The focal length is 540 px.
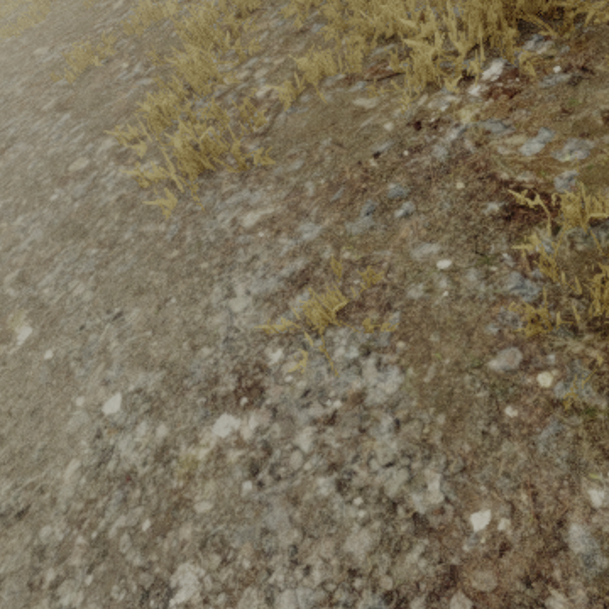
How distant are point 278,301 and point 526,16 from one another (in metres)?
1.54

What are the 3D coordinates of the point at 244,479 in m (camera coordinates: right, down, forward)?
(-0.15, 0.45, 1.45)

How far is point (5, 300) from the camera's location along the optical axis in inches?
102

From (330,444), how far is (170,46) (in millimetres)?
3236

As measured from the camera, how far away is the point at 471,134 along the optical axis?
5.98 feet

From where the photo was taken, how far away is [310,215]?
1.96 m

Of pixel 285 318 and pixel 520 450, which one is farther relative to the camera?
pixel 285 318

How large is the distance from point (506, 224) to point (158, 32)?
3.39 metres

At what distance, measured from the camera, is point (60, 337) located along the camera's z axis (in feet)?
7.28

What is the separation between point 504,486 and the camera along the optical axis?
3.70 feet

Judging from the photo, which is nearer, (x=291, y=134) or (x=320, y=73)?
(x=291, y=134)

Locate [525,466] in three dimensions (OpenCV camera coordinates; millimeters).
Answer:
(479, 348, 1130)

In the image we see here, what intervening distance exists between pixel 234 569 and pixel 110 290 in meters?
1.30

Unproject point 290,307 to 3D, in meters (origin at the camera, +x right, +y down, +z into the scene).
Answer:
(-0.04, 0.01, 1.74)

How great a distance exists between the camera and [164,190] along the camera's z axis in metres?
2.37

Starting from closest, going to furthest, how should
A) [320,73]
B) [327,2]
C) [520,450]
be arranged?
[520,450] → [320,73] → [327,2]

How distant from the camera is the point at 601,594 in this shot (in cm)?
94

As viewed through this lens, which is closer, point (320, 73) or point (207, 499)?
point (207, 499)

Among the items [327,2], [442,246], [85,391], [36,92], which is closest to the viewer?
[442,246]

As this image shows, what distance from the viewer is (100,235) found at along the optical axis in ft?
8.39

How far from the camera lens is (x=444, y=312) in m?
1.45

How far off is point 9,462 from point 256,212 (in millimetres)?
1184

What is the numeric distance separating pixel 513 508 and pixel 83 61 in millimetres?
4261
